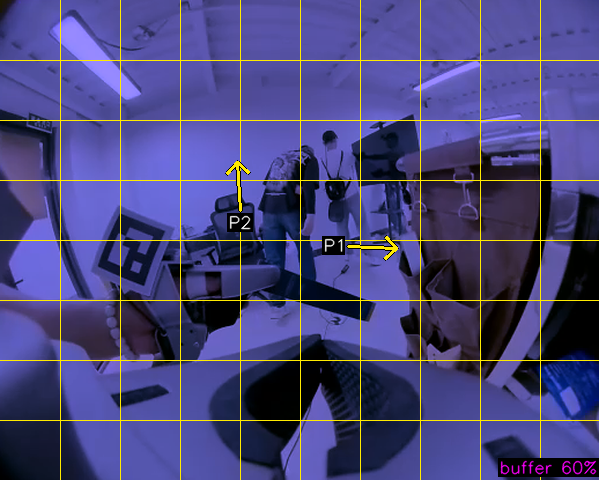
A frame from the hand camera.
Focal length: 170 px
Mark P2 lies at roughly 7.1 feet from the camera.
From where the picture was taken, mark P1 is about 7.3 feet away.
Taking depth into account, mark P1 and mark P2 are 8.1 feet apart.
